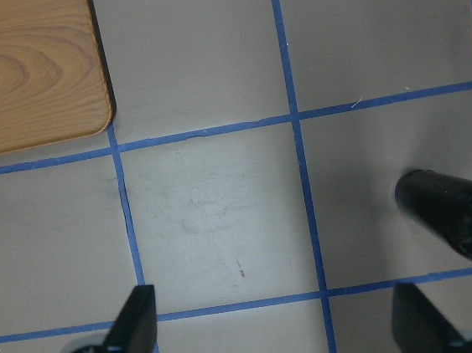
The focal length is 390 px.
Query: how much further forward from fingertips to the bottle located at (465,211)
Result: 18.1 cm
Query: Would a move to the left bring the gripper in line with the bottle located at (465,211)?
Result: no
